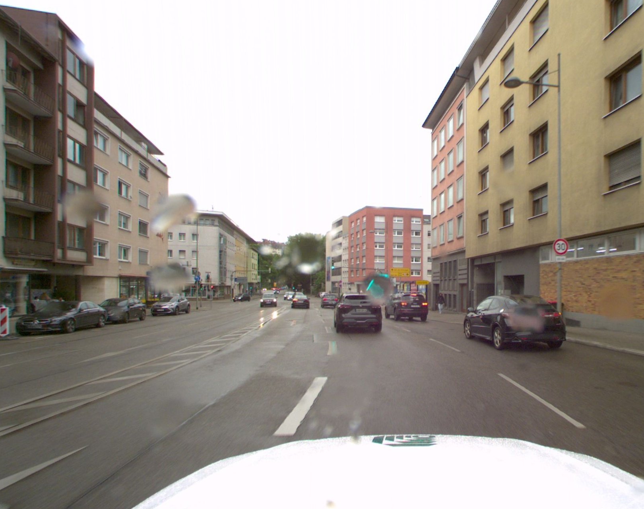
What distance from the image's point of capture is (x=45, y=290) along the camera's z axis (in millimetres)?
30939

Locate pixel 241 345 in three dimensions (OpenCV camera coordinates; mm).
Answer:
(-2290, 2730, 12131)

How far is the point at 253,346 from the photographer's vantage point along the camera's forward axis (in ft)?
39.1

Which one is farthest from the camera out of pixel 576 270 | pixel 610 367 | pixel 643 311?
pixel 576 270

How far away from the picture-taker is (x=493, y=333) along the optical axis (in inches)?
377

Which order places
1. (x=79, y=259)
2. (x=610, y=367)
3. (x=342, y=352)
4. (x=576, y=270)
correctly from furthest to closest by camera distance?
(x=79, y=259), (x=576, y=270), (x=342, y=352), (x=610, y=367)

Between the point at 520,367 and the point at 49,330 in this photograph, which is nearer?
the point at 520,367

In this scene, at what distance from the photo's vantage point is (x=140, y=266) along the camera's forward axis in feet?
138

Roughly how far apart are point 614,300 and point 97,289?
35902 mm

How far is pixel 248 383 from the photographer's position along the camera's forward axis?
22.4 feet

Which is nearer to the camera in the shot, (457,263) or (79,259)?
(457,263)

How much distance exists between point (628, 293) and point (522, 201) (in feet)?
26.1

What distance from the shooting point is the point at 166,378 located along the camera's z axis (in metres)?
7.60

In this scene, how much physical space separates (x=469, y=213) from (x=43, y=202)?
88.4 feet

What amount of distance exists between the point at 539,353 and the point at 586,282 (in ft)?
24.0

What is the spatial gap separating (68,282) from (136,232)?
8788 millimetres

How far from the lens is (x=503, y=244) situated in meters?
20.2

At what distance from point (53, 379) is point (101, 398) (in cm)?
247

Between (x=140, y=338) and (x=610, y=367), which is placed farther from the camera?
(x=140, y=338)

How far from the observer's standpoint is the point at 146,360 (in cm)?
1006

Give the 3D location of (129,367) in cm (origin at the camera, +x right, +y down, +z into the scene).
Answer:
(-398, 243, 910)

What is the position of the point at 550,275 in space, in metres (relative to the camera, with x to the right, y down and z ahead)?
(10.54, 0.91, 16.03)

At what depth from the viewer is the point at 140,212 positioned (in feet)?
139
